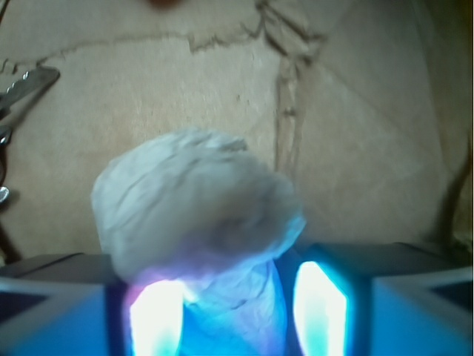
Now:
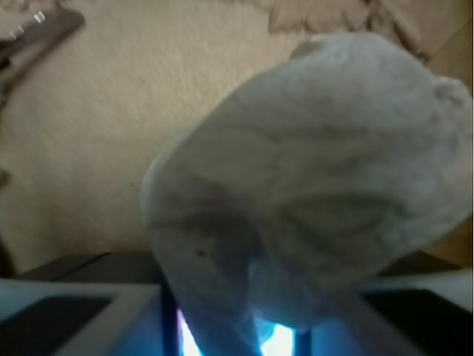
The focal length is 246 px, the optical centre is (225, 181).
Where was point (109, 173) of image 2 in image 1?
[91, 178]
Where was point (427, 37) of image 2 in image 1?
[317, 22]
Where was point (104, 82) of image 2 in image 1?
[79, 112]
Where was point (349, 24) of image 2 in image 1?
[249, 30]
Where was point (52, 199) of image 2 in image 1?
[52, 206]
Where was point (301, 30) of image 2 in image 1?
[215, 45]
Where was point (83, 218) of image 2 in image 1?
[76, 217]
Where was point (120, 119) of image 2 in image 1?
[94, 137]
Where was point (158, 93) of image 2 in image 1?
[118, 112]
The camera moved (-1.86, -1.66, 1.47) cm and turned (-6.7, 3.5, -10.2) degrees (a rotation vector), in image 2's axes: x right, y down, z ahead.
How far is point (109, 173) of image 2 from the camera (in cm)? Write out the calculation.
Same point in image 1: (91, 178)
Lens distortion: small
Corrected for the turn = (91, 178) rotated by (6.7, -3.5, 10.2) degrees = (74, 122)
Disparity in y = 122 - 173 = -51 px
Pixels from centre = 122 - 181 = -59 px
Depth = (focal length · move down - pixels from centre · move ahead) / disparity = (246 · (-1.66) - (-59) · 1.47) / (-51) = (-408.36 - (-86.73)) / (-51) = -321.63 / (-51) = 6.3 cm
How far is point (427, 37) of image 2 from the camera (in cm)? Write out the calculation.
Same point in image 1: (317, 22)
Lens distortion: too large to triangulate
Depth ≈ 5.8 cm
